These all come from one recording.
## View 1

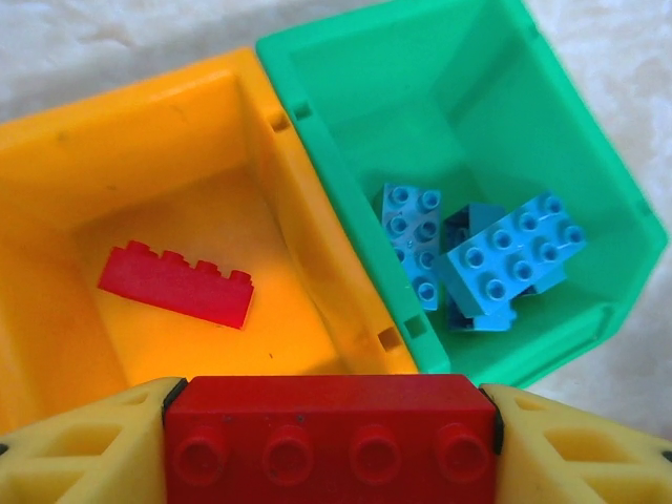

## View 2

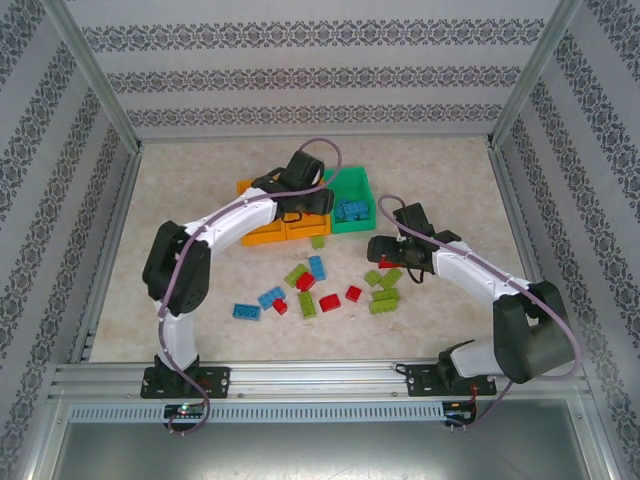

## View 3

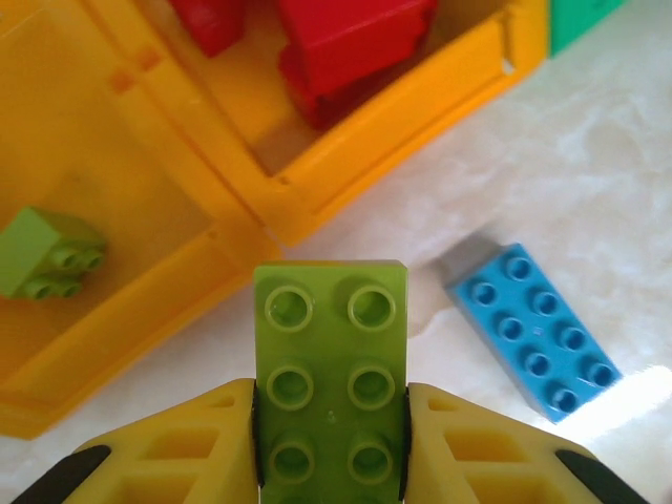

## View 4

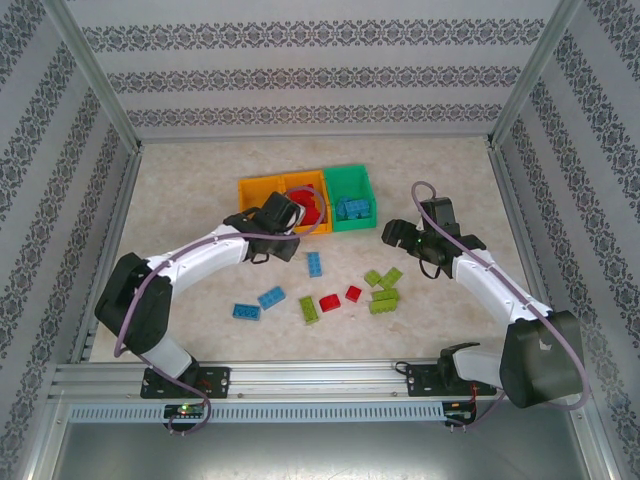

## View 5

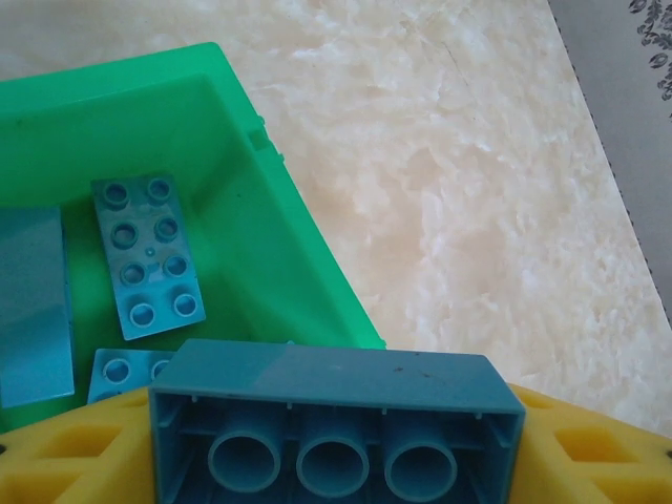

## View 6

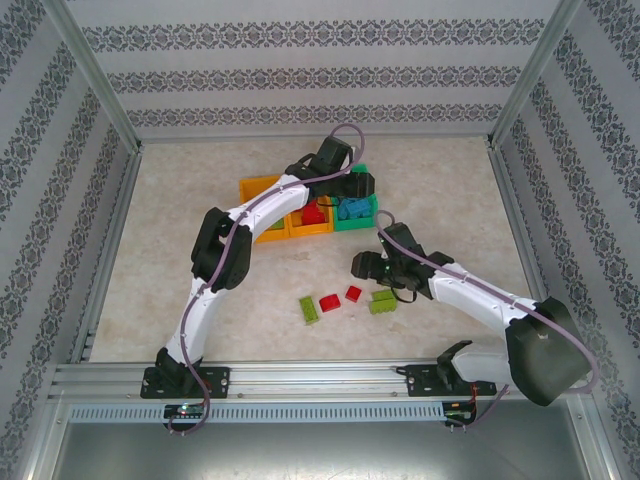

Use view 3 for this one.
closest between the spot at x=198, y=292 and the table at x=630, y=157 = spot at x=198, y=292
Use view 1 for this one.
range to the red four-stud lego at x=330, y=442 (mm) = 72
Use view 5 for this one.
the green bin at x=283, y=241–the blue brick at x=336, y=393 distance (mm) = 79
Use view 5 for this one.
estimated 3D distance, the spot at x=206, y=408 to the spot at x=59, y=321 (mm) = 88
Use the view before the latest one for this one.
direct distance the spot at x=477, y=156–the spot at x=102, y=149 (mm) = 259
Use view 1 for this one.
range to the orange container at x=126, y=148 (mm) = 168
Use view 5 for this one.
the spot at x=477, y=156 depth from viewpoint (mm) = 311
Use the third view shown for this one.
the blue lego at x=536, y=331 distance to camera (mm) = 155
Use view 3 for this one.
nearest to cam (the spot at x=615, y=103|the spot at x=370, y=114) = spot at x=370, y=114
